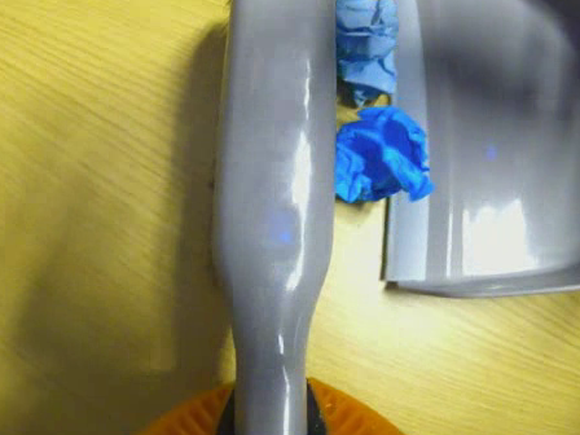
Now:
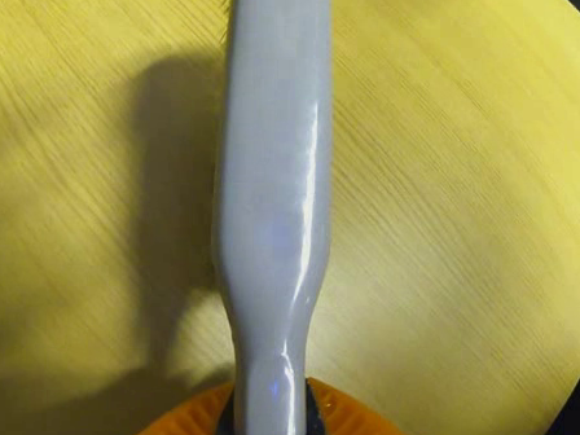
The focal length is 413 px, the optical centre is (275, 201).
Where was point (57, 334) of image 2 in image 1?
out of view
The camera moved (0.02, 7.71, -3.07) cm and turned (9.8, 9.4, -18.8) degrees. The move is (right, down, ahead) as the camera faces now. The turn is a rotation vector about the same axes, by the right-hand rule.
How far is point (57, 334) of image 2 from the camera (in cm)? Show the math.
Match in image 1: out of view, so can't triangulate
Estimated depth ~ 13.5 cm
